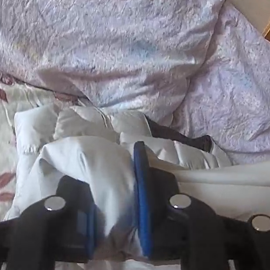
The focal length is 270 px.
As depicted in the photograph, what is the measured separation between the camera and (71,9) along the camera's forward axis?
1.374ft

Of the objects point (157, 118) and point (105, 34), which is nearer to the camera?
point (105, 34)

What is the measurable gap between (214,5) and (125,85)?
271 millimetres

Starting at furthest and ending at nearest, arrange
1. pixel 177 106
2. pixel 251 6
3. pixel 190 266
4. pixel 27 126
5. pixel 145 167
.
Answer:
pixel 251 6 > pixel 177 106 > pixel 27 126 > pixel 145 167 > pixel 190 266

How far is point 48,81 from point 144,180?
383mm

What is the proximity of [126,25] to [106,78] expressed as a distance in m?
0.10

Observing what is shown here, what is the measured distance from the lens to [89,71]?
443 millimetres

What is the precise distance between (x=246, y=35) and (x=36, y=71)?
488 millimetres

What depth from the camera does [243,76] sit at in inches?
22.70

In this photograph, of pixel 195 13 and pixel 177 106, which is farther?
pixel 177 106

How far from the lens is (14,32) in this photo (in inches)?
14.94

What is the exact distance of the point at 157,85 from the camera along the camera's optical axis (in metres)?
0.51

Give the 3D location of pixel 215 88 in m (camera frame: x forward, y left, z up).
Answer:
(0.585, -0.183, 0.100)

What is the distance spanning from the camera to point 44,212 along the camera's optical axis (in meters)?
0.08

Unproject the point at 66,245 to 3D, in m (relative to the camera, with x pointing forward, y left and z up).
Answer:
(0.074, 0.020, -0.034)

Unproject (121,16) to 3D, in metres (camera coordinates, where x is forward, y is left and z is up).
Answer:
(0.449, 0.024, 0.213)

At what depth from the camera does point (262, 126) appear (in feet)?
2.08

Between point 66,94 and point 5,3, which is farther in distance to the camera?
point 66,94

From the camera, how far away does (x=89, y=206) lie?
0.09 meters

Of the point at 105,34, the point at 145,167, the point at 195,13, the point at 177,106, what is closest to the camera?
the point at 145,167

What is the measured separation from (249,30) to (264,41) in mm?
57

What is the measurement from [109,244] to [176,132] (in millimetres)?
471

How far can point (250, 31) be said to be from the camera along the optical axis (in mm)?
579
